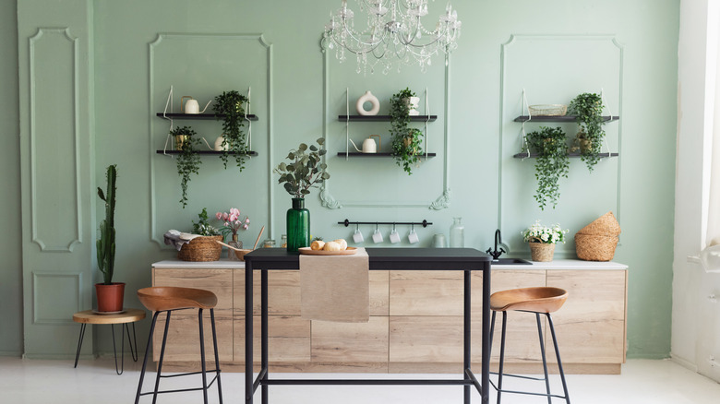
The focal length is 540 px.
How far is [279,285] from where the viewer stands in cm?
401

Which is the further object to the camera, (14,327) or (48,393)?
(14,327)

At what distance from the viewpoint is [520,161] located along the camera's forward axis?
4496 mm

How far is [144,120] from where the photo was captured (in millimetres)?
4492

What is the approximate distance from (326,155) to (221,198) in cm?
95

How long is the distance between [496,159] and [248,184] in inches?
81.5

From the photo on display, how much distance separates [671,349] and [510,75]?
263 centimetres

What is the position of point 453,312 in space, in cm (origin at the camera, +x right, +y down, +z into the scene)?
(69, 82, 399)

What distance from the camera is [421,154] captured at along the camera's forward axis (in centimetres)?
438

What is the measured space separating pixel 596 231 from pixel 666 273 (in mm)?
777

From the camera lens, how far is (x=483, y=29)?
14.7 feet

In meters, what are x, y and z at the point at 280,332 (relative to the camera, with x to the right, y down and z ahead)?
(-0.59, 0.97, 4.02)

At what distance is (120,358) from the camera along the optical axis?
14.5ft

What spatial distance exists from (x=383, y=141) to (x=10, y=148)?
3107 millimetres

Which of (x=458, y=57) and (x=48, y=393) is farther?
(x=458, y=57)

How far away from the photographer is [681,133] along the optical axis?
4.38m

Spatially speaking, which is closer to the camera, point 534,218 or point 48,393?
point 48,393

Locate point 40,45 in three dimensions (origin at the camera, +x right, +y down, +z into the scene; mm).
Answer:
(-2580, -1262, 4355)

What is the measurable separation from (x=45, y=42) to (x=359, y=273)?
136 inches

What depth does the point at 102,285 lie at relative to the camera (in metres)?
4.09

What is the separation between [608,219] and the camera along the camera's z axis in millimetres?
4297
